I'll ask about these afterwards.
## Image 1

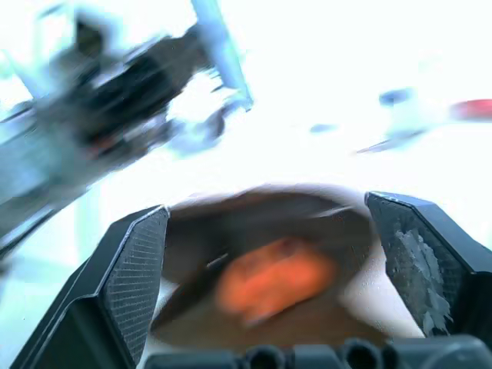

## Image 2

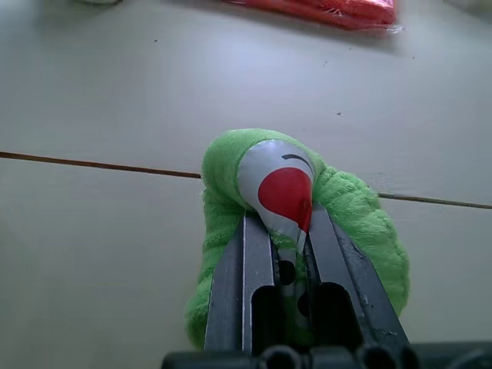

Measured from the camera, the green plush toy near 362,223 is 0.086 meters away.
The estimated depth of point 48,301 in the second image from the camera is 0.109 meters.
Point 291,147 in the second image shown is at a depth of 0.090 meters.
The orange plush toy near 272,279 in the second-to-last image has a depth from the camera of 0.276 meters.
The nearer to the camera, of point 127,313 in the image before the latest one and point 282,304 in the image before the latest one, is point 127,313 in the image before the latest one.
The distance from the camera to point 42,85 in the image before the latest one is 0.170 meters.
